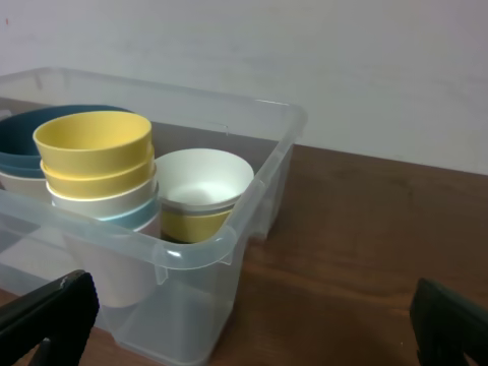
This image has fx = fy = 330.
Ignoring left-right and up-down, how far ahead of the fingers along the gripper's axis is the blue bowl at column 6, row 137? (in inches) 11.4 in along the approach axis.
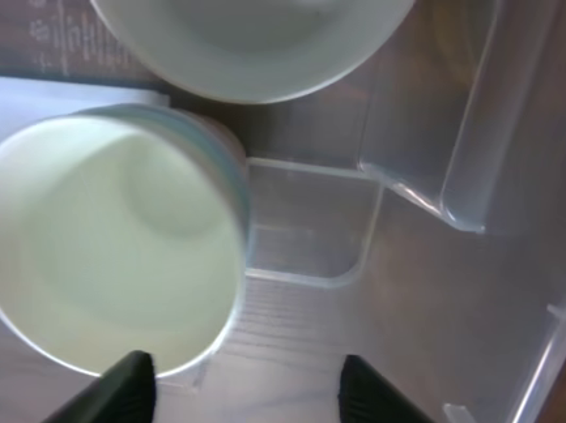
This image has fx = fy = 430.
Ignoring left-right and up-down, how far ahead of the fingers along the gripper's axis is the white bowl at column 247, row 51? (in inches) 5.0 in along the approach axis.
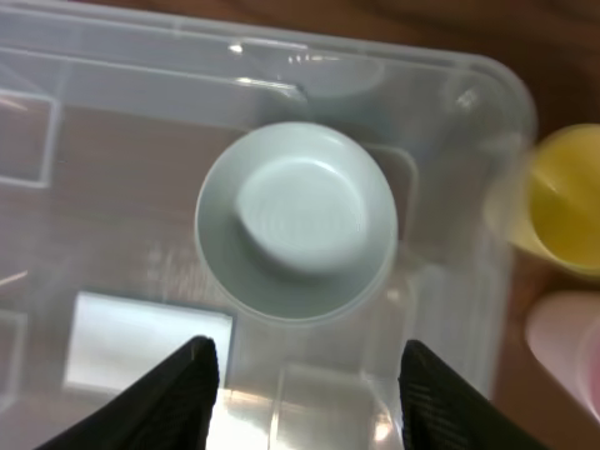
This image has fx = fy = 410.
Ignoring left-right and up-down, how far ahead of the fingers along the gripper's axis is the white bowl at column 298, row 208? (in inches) 7.6 in along the approach axis.
